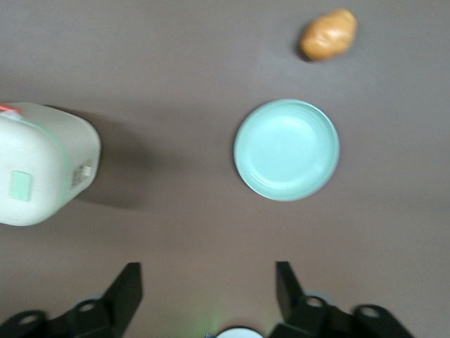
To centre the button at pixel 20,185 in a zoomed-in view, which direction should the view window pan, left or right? left
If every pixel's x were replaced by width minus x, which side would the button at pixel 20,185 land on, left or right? right
